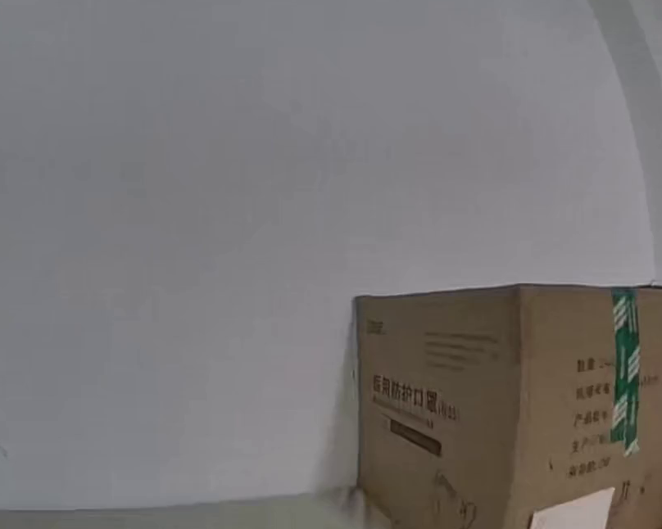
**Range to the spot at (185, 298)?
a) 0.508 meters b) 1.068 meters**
b

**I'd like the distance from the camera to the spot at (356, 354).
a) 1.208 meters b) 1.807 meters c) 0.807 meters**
a

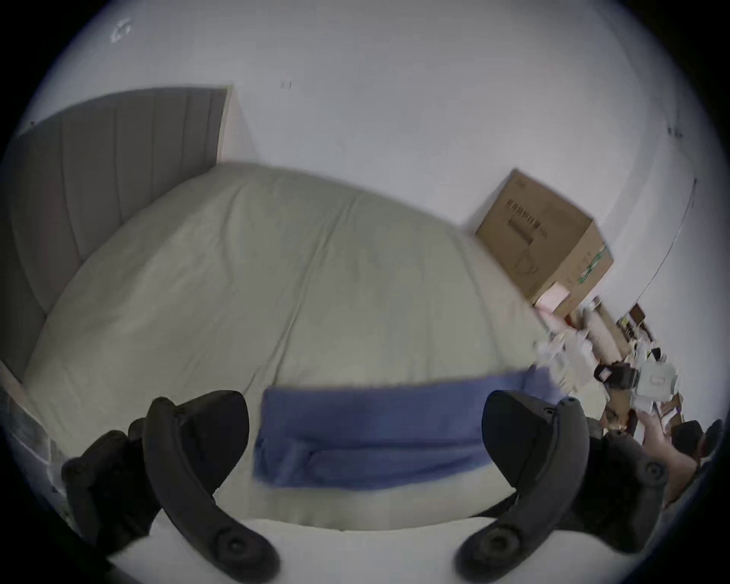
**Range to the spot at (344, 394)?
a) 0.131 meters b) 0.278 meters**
b

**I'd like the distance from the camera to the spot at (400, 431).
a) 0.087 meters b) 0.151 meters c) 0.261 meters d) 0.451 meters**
c

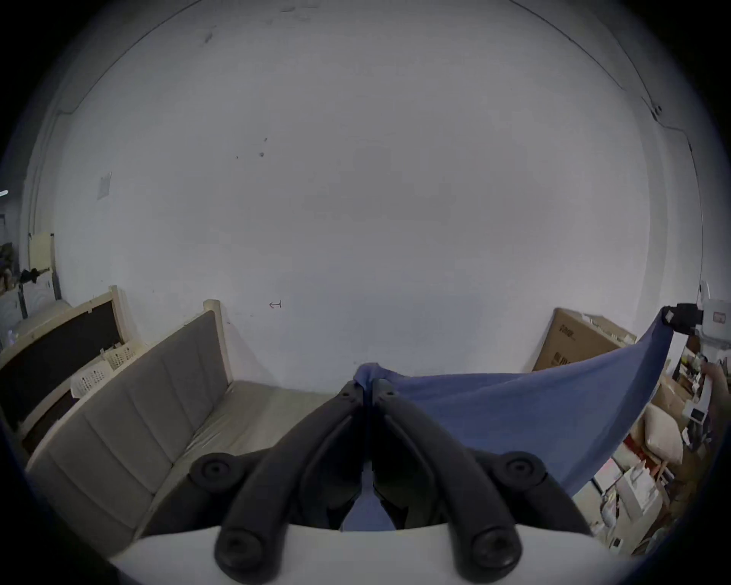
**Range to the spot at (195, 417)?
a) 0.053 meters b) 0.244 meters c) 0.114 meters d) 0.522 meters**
d

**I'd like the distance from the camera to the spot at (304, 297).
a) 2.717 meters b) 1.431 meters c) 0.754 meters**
c

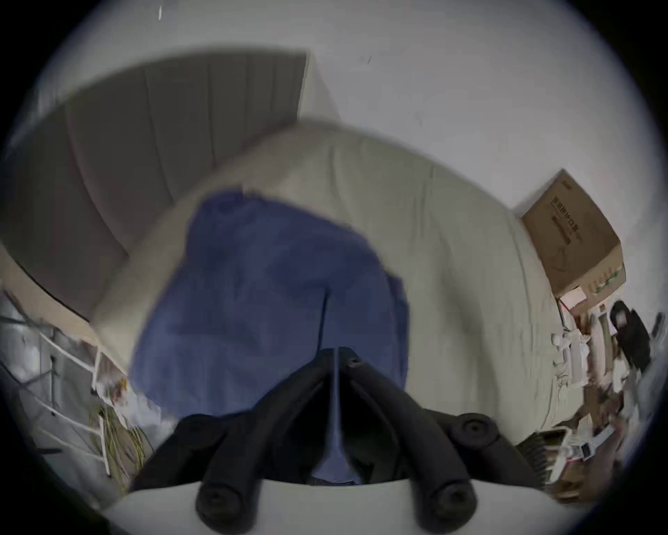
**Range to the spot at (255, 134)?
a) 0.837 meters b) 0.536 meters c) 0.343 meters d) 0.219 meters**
b

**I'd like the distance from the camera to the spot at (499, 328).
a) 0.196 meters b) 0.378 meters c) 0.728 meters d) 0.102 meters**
b

